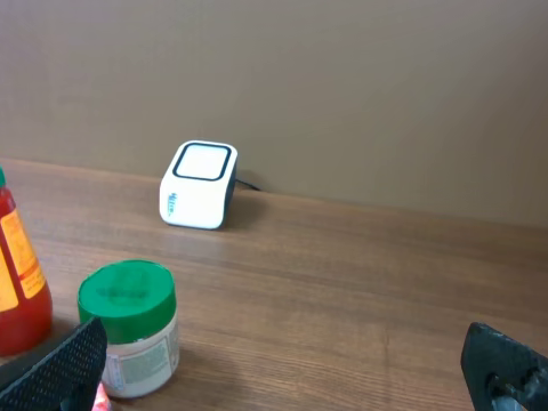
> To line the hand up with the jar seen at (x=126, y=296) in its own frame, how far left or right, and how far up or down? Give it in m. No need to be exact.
To line the gripper up with the jar seen at (x=126, y=296) in its own frame, it should move 0.11 meters left and 0.09 meters down.
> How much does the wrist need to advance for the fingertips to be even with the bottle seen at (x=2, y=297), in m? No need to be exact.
The forward offset of the bottle seen at (x=2, y=297) from the gripper's fingertips along the tool axis is 0.15 meters.
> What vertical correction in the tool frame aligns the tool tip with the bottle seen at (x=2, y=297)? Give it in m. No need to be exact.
The gripper's vertical error to the bottle seen at (x=2, y=297), expressed in its own frame, is 0.11 meters down.
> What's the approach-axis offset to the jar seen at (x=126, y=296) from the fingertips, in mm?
The fingertips would draw even with the jar seen at (x=126, y=296) after a forward move of 131 millimeters.
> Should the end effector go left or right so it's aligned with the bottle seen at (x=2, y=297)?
To center on the bottle seen at (x=2, y=297), the arm must translate left.
